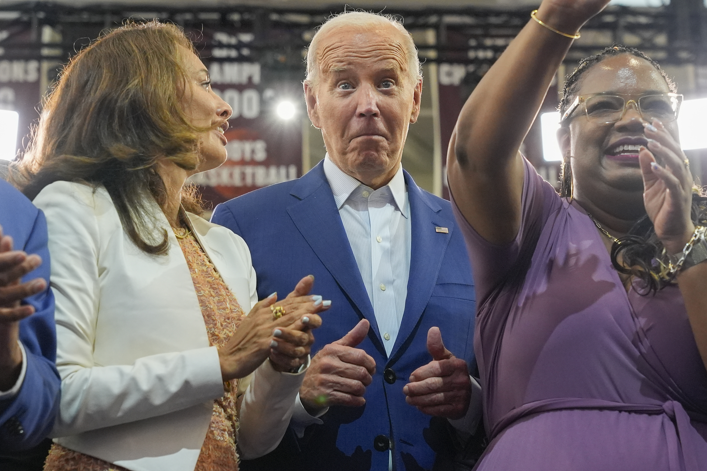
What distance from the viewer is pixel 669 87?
1.69 meters

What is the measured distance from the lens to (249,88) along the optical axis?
7008 millimetres

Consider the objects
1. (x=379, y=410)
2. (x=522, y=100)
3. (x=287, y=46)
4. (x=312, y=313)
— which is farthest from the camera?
(x=287, y=46)

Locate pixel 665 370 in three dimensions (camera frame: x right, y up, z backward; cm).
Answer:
(52, -23, -138)

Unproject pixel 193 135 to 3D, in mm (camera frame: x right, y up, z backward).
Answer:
(-349, 220, -1838)

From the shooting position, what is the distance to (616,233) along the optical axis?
1.61 m

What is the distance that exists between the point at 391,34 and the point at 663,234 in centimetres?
127

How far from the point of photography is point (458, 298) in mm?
2115

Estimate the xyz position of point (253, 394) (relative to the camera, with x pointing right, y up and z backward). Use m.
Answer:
(-0.20, -0.33, -1.72)

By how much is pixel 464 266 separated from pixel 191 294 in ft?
2.77

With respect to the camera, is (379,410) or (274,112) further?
(274,112)

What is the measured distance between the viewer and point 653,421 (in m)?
1.35

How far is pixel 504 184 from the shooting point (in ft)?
4.53

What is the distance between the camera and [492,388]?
1.53m

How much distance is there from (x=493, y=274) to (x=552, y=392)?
0.76 ft

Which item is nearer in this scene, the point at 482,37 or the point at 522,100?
the point at 522,100

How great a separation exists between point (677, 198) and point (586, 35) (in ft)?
24.1

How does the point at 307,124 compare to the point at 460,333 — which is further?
the point at 307,124

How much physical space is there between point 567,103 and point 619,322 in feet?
1.76

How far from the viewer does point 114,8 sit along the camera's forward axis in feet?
21.8

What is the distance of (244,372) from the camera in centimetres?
153

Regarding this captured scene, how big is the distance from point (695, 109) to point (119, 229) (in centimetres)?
667

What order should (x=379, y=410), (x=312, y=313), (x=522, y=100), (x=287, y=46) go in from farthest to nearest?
(x=287, y=46) > (x=379, y=410) > (x=312, y=313) > (x=522, y=100)
